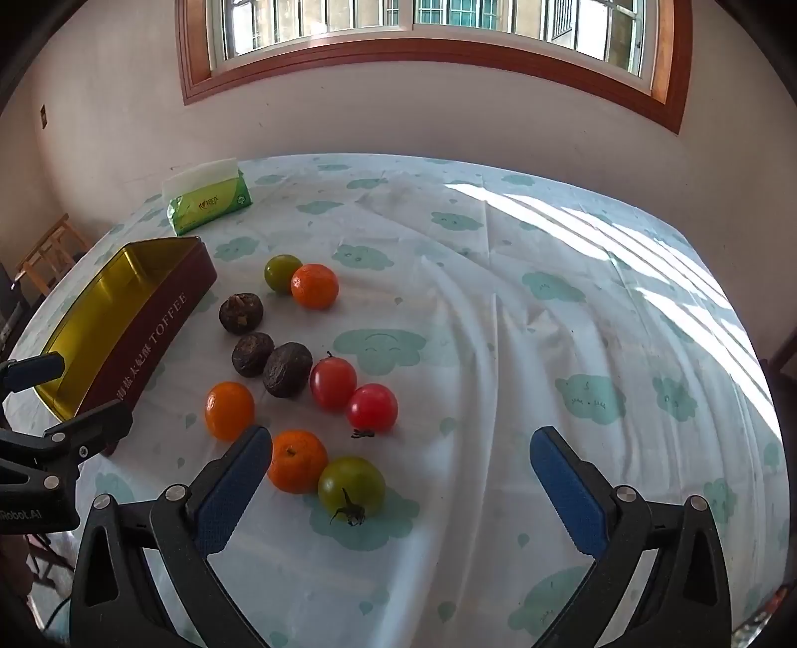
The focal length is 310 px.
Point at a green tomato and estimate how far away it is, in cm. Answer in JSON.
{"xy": [349, 484], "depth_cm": 13.6}
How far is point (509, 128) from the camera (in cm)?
60.6
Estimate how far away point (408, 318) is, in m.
0.253
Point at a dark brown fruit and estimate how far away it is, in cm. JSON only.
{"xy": [289, 368], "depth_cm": 18.5}
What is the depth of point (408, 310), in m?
0.259
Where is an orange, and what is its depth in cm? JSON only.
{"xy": [300, 460], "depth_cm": 14.9}
